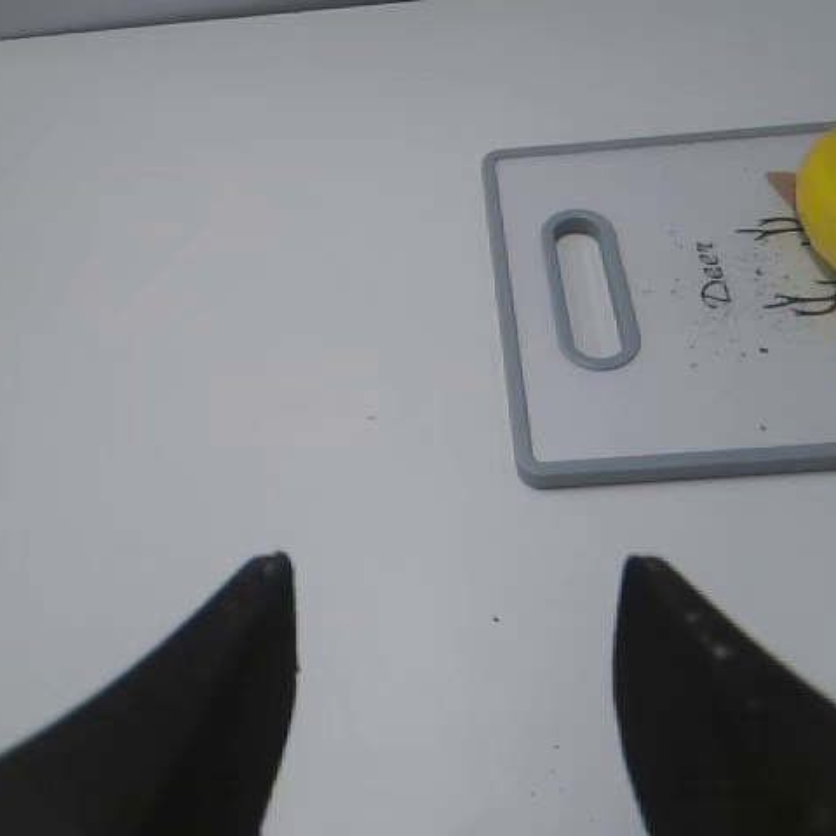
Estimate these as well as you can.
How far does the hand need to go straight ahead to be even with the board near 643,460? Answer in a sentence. Depth-wise, along the approach, the board near 643,460 lies in front of the fingers by 9.8 inches.
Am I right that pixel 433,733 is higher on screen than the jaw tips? No.
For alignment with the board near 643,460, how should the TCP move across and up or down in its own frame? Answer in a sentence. Aligning the claw with the board near 643,460 in the end effector's frame takes 3.5 inches to the right and 3.6 inches down.
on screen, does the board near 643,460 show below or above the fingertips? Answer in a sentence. The board near 643,460 appears above the fingertips in the photo.
